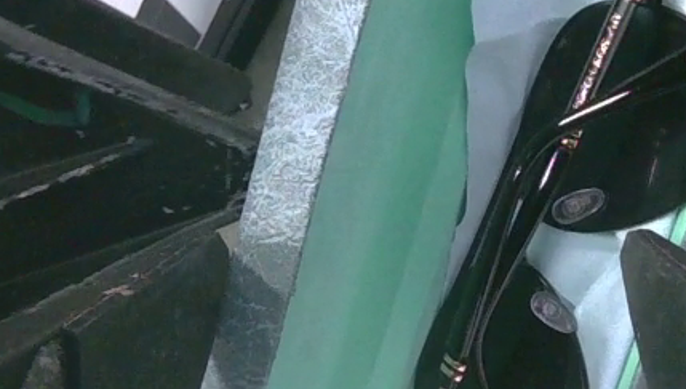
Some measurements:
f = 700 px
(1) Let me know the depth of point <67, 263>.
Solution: Approximately 6.1 inches.
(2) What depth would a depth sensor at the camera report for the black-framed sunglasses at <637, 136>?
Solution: About 6.2 inches from the camera.
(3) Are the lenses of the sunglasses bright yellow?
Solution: No, they're dark, almost black.
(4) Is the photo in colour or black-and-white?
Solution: Colour
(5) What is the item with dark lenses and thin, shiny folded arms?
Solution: A pair of sunglasses
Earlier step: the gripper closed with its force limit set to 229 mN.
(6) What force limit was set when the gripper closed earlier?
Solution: 229 mN
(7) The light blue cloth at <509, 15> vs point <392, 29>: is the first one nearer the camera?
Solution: no
